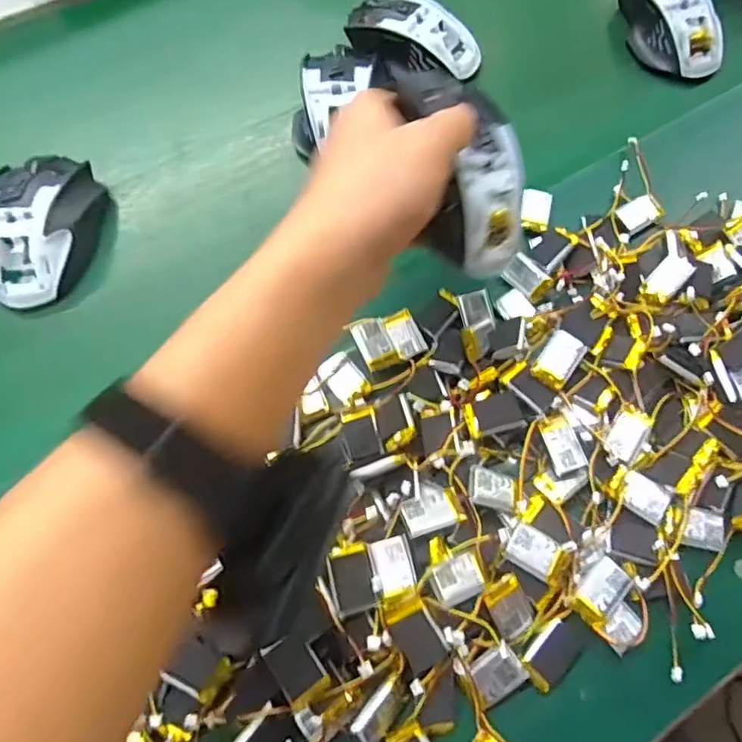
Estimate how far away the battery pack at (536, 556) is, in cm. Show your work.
Endpoints: (501, 538), (554, 569)
True size ≈ 3.2 cm
Size in pixels = sqrt((554 - 501)^2 + (569 - 538)^2) = 61 px
Focal length ≈ 600 px
Depth = focal length * true size / size in pixels = 600 * 3.2 / 61 = 31.5 cm
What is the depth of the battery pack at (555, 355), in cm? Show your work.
Endpoints: (575, 337), (543, 381)
True size ≈ 3.2 cm
Size in pixels = sqrt((575 - 543)^2 + (381 - 337)^2) = 54 px
Depth = focal length * true size / size in pixels = 600 * 3.2 / 54 = 35.6 cm
